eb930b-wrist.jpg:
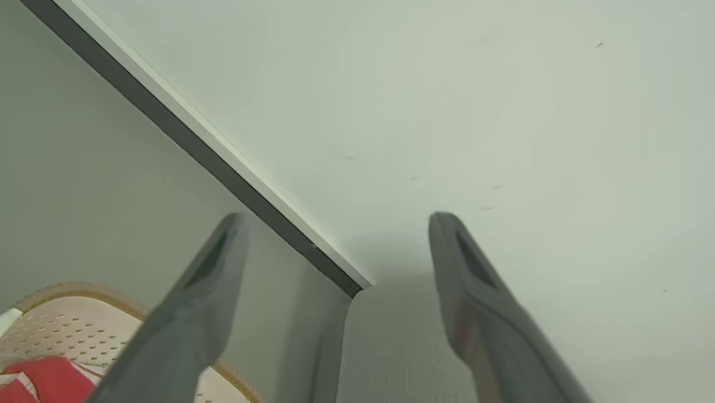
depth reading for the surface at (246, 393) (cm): 47
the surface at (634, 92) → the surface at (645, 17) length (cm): 10
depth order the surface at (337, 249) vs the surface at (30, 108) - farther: surface at (337, 249)
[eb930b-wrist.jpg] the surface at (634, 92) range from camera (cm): 63
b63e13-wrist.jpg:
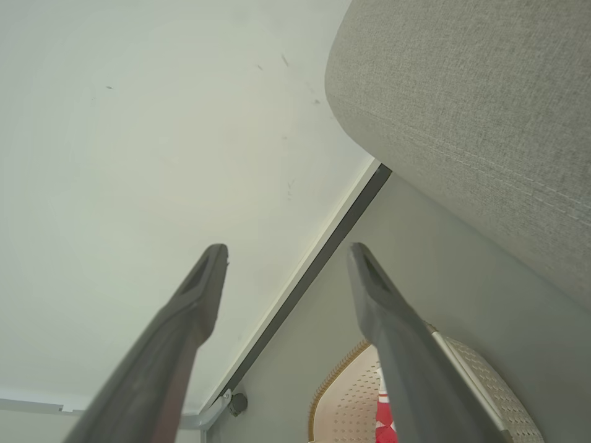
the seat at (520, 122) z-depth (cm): 17
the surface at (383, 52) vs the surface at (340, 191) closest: surface at (383, 52)
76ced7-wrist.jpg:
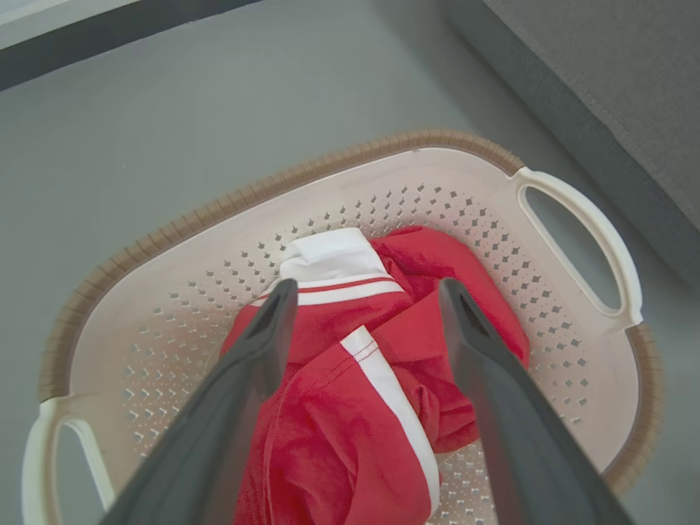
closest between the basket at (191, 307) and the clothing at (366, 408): clothing
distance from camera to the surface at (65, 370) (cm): 17
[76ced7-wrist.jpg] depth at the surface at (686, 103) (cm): 23
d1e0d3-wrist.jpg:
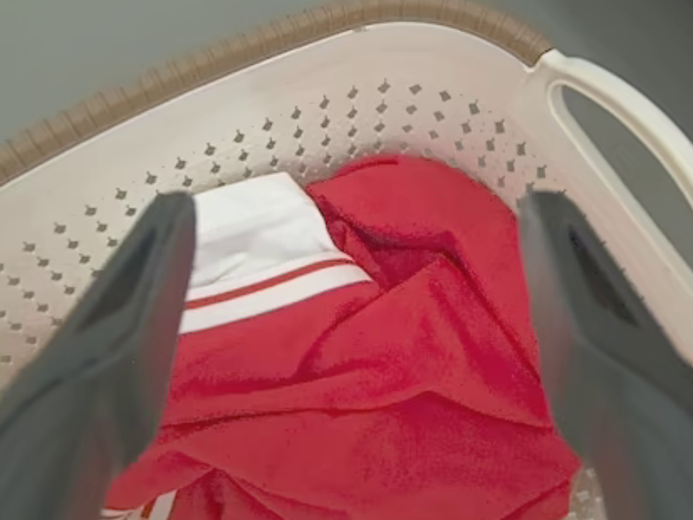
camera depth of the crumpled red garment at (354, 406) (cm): 34
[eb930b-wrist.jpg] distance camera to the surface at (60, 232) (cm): 51
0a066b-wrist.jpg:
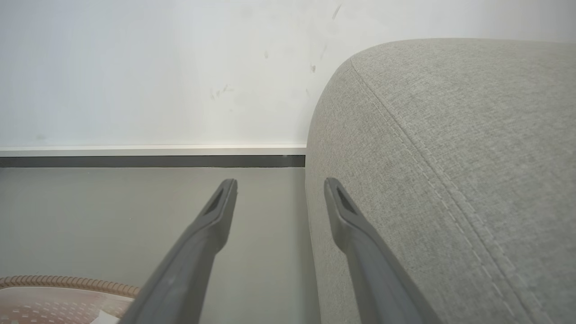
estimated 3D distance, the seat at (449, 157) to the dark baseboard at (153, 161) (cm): 63
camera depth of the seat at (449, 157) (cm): 11
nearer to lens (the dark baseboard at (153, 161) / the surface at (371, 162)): surface at (371, 162)
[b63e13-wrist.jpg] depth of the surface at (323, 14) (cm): 53
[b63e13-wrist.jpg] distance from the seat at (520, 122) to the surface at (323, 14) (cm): 47
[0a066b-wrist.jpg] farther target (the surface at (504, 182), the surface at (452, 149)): surface at (452, 149)
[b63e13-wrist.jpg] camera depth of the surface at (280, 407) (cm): 79
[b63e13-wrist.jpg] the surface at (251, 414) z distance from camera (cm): 89
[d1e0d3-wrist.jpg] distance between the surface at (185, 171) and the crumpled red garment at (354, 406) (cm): 12
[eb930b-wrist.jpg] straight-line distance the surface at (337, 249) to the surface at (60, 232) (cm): 46
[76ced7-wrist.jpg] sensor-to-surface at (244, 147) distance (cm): 39
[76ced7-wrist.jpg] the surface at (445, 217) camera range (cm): 29
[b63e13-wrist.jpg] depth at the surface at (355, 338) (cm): 65
